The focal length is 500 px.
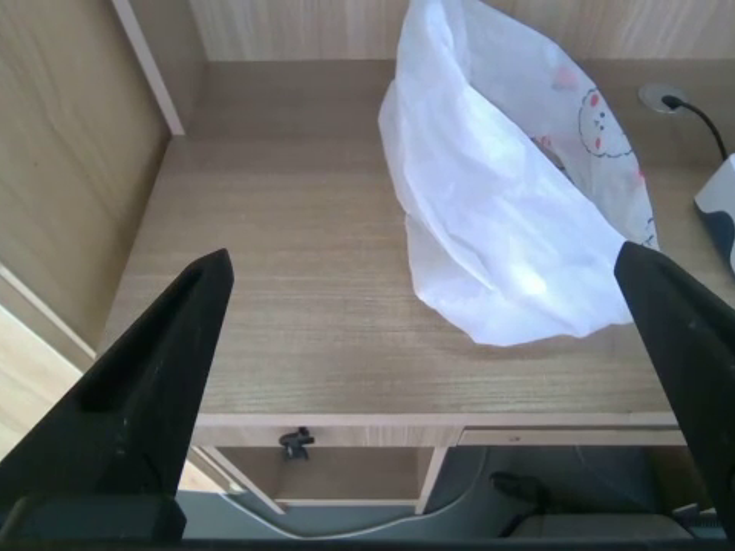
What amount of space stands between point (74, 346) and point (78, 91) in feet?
0.731

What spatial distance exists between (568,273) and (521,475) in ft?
2.537

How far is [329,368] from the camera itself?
1.355 ft

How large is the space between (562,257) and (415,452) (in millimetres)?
652

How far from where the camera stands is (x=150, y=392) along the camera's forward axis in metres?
0.084

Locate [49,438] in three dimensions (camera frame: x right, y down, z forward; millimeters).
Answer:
(-47, 24, 75)

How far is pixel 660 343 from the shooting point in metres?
0.107

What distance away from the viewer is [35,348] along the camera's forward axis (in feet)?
1.445

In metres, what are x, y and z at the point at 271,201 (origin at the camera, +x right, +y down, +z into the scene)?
(-0.097, -0.073, 0.514)

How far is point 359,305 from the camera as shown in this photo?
1.459ft

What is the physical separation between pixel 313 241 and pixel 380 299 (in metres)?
0.090

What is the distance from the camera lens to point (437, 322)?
436mm

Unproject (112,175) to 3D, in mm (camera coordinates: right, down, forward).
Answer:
(-244, -95, 490)

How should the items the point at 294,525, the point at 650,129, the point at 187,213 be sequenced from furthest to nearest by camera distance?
the point at 294,525 > the point at 650,129 > the point at 187,213

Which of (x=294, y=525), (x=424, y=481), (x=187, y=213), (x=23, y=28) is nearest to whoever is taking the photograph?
(x=23, y=28)

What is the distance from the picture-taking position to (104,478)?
70 millimetres

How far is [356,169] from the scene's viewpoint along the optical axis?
54.0 centimetres

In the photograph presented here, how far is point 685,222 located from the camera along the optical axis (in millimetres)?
495

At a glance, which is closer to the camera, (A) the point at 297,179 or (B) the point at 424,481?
(A) the point at 297,179

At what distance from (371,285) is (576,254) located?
0.172 meters

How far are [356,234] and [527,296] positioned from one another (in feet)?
0.577

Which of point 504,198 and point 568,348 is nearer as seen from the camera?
point 504,198

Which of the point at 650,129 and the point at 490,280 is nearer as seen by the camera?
the point at 490,280
